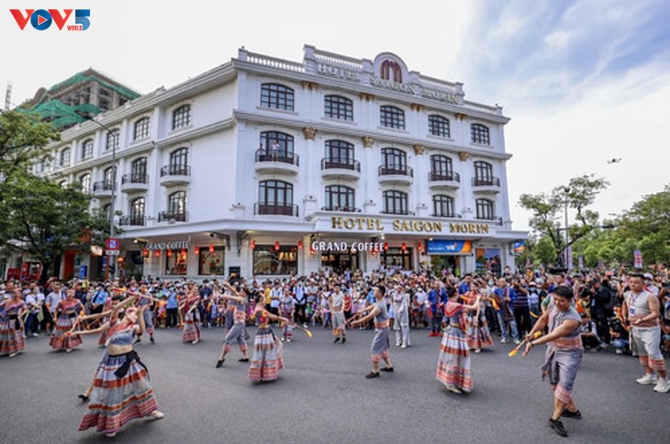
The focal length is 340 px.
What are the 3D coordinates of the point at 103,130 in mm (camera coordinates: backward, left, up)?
(-29516, 19944, 7859)

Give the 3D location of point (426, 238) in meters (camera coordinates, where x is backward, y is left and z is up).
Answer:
(-25.16, -6.70, -1.25)

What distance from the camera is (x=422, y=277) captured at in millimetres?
16562

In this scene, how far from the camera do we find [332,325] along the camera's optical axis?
13266mm

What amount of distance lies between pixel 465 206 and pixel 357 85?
12.8 metres

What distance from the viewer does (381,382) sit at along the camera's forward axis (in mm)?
6836

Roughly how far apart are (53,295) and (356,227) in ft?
49.2

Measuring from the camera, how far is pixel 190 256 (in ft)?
75.5

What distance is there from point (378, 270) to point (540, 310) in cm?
1275

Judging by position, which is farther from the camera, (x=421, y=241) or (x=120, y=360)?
(x=421, y=241)

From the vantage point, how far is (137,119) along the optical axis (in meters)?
27.1

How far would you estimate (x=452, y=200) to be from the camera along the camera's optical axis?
90.8 ft

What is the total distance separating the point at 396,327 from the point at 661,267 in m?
9.46

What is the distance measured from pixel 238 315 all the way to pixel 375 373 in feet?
12.1

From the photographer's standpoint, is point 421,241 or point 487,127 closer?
point 421,241

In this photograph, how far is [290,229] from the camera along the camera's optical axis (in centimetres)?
2109

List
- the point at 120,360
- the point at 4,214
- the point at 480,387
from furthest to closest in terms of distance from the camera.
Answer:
the point at 4,214, the point at 480,387, the point at 120,360

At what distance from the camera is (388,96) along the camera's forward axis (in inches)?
1023

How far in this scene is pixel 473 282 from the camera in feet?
36.0

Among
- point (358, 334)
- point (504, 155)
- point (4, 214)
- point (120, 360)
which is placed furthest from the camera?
point (504, 155)

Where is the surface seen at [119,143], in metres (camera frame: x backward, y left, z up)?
(-27.83, 17.46, 6.37)

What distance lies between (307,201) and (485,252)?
15.5 m

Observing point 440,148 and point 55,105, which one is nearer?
point 440,148
